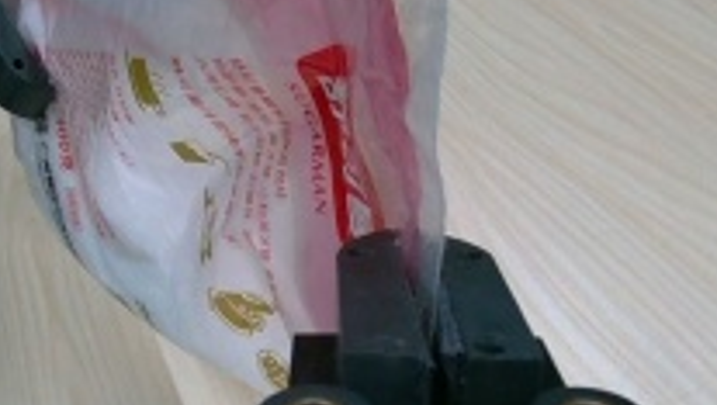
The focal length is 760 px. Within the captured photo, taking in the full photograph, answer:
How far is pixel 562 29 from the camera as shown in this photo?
1.548 feet

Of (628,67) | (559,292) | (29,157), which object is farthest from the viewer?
(628,67)

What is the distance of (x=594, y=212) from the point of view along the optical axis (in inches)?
14.09

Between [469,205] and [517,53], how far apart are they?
0.134 meters

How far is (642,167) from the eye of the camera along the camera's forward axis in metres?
0.378

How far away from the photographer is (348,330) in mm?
82

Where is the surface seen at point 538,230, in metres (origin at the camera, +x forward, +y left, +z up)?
(0.353, -0.084, -0.013)

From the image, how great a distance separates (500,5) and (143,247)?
0.356 m

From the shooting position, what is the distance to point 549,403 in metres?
0.073

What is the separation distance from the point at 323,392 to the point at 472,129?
0.347 metres

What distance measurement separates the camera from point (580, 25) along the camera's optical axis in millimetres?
473

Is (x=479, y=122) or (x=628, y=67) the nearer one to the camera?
(x=479, y=122)

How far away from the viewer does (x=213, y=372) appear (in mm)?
307

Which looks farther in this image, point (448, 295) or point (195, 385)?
point (195, 385)

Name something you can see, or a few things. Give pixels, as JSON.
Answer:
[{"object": "bag", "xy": [213, 147]}]

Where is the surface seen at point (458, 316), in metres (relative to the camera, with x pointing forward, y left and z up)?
(0.085, -0.011, -0.013)

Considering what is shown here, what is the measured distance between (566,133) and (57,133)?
268mm

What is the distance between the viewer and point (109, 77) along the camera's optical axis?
0.196 metres
